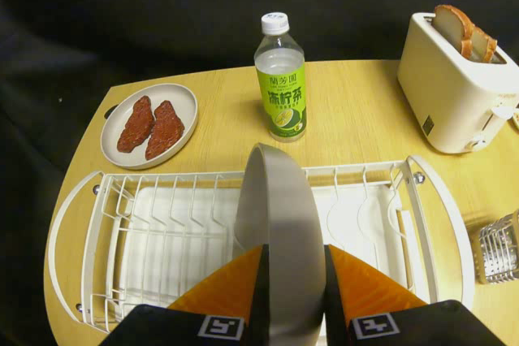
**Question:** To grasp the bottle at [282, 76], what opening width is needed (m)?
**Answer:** About 0.056 meters across.

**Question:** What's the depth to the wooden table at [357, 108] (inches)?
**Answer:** 17.5 inches, roughly.

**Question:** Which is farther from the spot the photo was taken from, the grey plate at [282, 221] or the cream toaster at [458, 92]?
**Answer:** The cream toaster is further.

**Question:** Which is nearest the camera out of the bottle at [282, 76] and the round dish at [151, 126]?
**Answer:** The bottle, it seems.

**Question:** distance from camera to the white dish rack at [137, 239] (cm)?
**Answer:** 29.5 centimeters, roughly.

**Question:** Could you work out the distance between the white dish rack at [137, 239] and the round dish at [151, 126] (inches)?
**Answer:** ~8.7 inches

